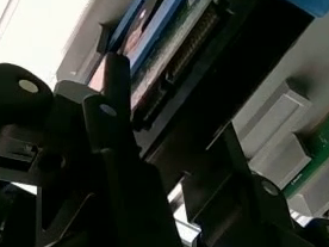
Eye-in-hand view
what is distance of point (298,217) to the camera
[centimetres] Just the number.
35.4
For this image, is the camera closer to point (260,121) or not, when compared with point (243,225)? Reply YES or NO.
NO.
Is point (67,59) nearer to the point the photo was taken from than point (32,159)? Reply YES or NO.
NO.
camera to point (311,107) distance pls
[centimetres] Just the number.
29.4
Quick one: depth of point (63,133) (centimetres)? Just the number.
10.8
How far are point (311,107) and point (63,133) from each other (centimetres)? Just the number.
21.7
